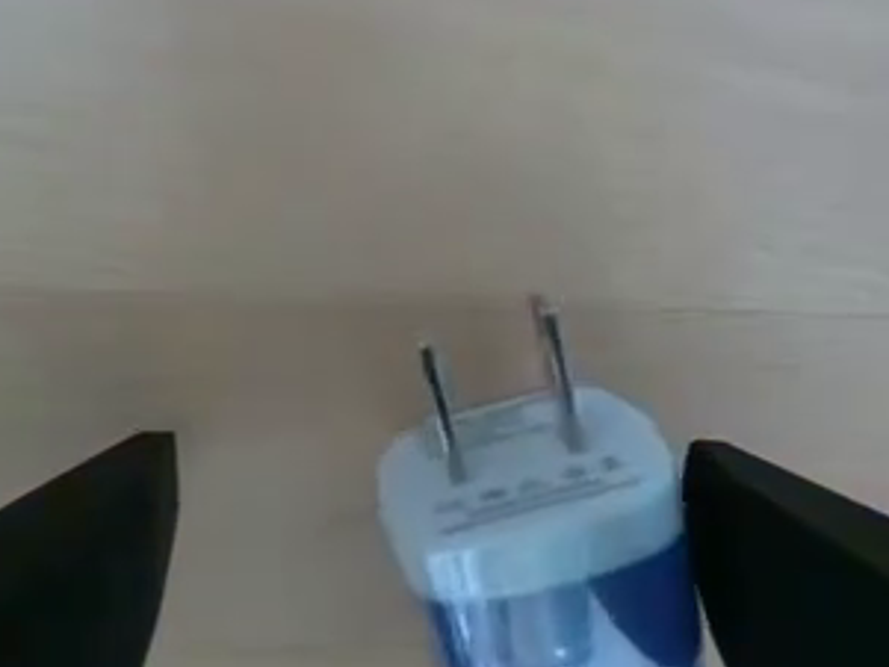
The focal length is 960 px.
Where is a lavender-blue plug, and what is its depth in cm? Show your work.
Position in the image: (544, 603)
Edges: (423, 602), (683, 513)
Apparent size = sqrt((683 - 423)^2 + (602 - 513)^2) = 275 px
True size ≈ 2.7 cm
Distance = focal length * true size / apparent size = 960 * 2.7 / 275 = 9.4 cm
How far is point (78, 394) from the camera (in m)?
0.113
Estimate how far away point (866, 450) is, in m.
0.123
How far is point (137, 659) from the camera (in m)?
0.093
